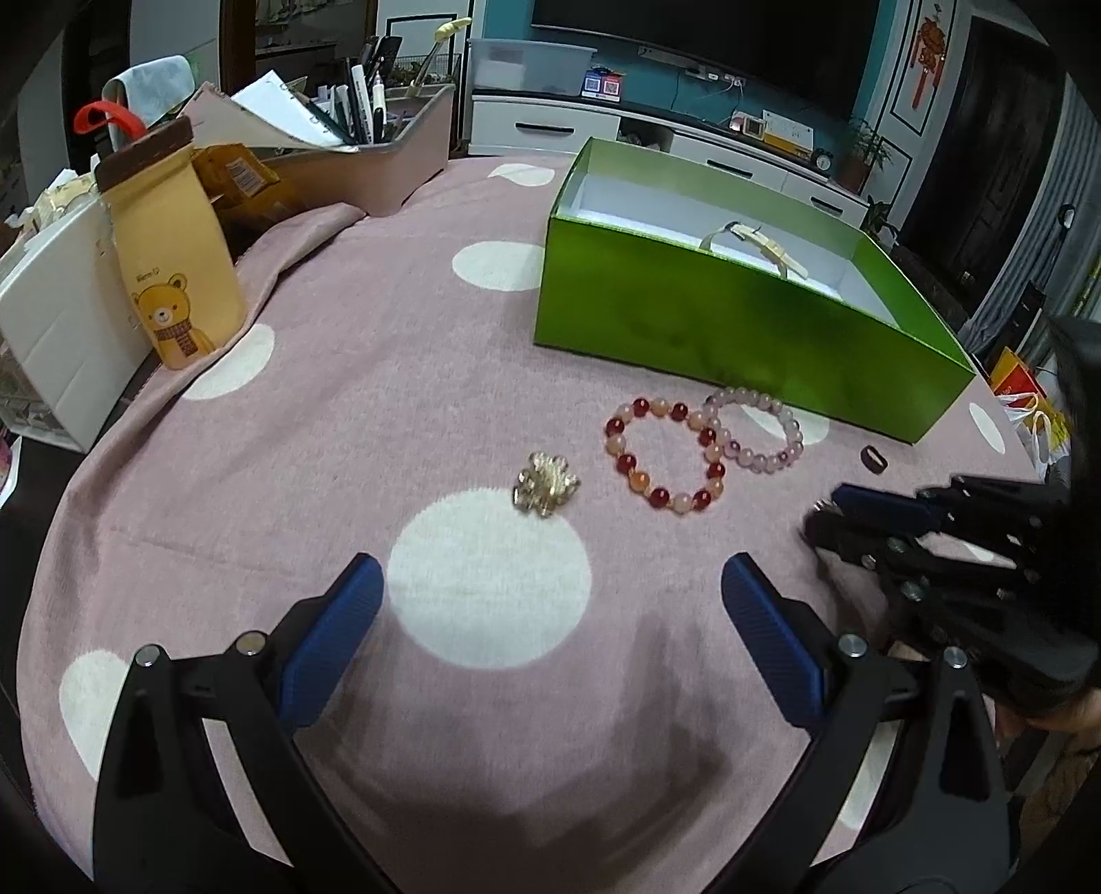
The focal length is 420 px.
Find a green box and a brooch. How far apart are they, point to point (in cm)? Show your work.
Green box: at (723, 324), depth: about 18.8 cm
Brooch: at (543, 490), depth: about 15.6 cm
Gap in the image plane: about 11.4 cm
Depth gap = 18.8 - 15.6 = 3.2 cm
Distance = sqrt(gap in the image plane^2 + depth gap^2) = sqrt(11.4^2 + 3.2^2) = 11.8 cm
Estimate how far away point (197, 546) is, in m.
0.124
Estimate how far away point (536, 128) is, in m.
1.393
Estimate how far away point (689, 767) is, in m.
0.104
